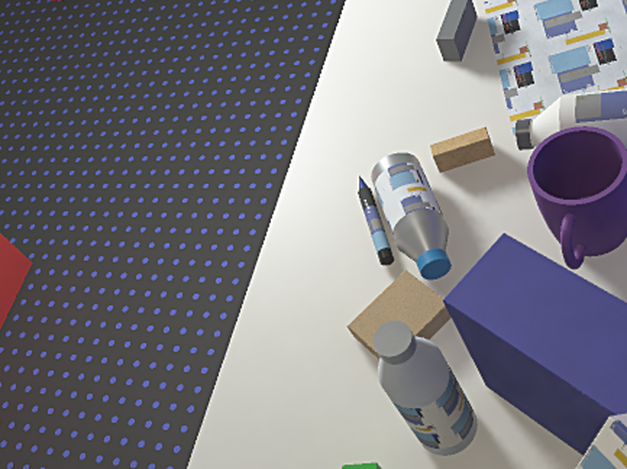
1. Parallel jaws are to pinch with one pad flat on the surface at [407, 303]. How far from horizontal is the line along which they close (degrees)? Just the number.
90
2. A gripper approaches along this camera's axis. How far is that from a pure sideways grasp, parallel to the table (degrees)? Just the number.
49
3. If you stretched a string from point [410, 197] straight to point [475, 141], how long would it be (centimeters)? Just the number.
10
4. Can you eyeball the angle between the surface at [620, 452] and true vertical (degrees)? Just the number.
47
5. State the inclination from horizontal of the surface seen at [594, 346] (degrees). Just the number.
0
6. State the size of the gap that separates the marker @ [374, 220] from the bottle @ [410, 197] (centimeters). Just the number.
1
